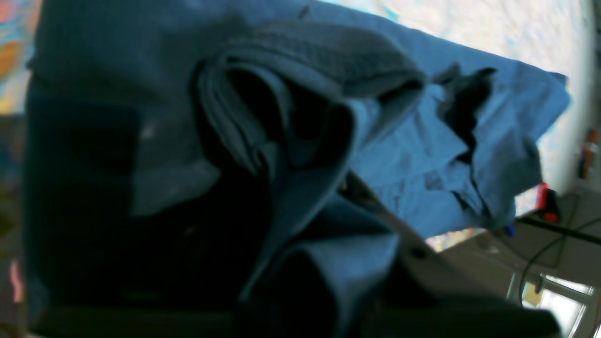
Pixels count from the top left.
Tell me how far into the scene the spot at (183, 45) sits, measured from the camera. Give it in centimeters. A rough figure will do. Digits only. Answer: 9
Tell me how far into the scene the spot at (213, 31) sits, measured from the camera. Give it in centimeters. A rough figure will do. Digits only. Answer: 10
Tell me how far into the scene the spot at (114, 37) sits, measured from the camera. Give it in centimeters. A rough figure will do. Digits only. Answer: 8
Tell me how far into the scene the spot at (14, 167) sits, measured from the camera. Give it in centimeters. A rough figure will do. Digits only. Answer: 7
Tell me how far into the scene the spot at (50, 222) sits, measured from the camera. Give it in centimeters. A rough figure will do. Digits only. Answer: 8
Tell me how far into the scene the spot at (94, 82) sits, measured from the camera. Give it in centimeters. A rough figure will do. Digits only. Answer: 8
